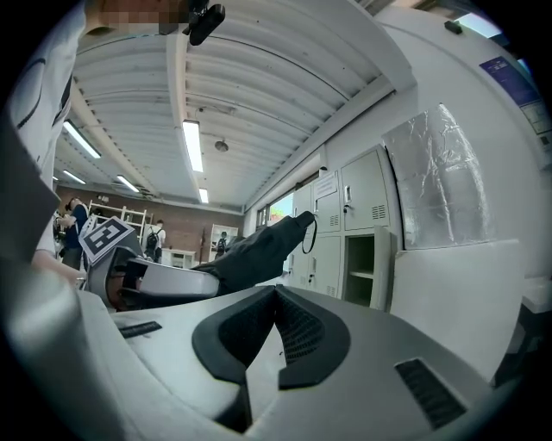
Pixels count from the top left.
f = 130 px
| point (x=185, y=256) or the umbrella at (x=258, y=251) farther away | point (x=185, y=256) |
| Distance (the umbrella at (x=258, y=251), point (x=185, y=256)) | 5.05 m |
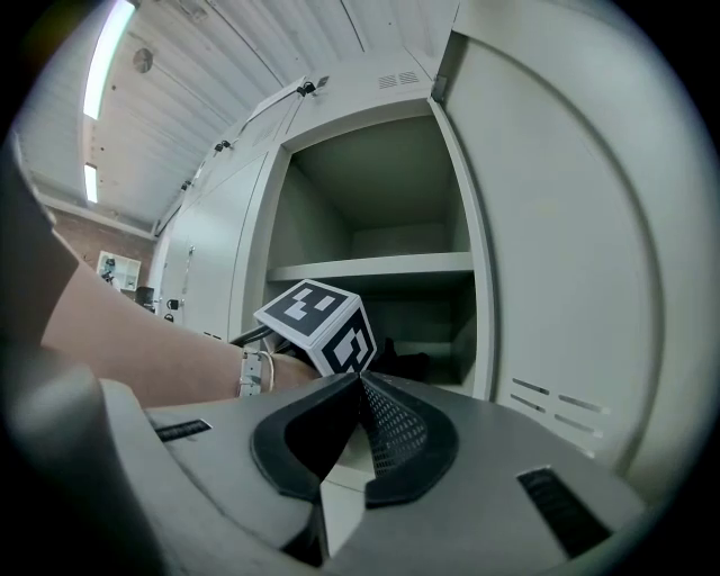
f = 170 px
| point (x=374, y=314) or point (x=394, y=163) farther away | point (x=374, y=314) |
| Distance (point (x=374, y=314), point (x=447, y=311)) | 0.22 m |
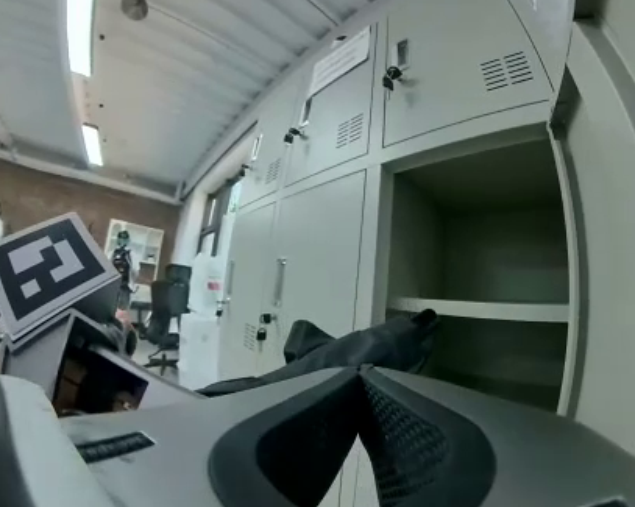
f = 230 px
| point (x=501, y=256) or point (x=493, y=86) farther away | point (x=501, y=256) |
| Distance (the umbrella at (x=347, y=348), point (x=400, y=230)) | 0.28 m |
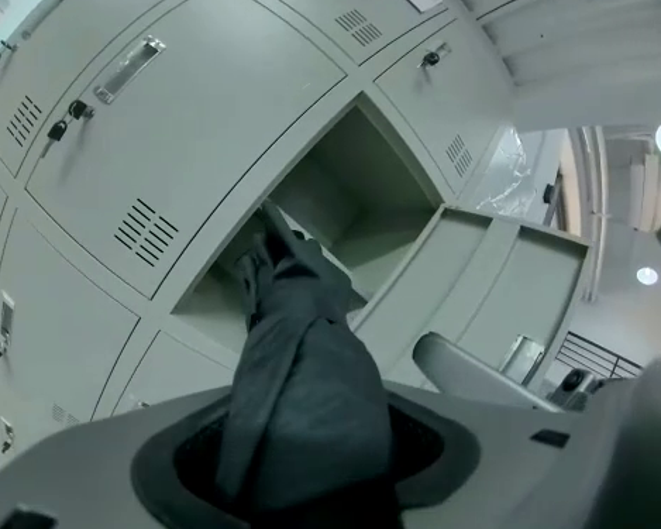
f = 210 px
| point (x=244, y=127) or point (x=431, y=306) farther away | point (x=431, y=306) |
| Distance (point (x=207, y=162), point (x=431, y=306)) | 0.36 m |
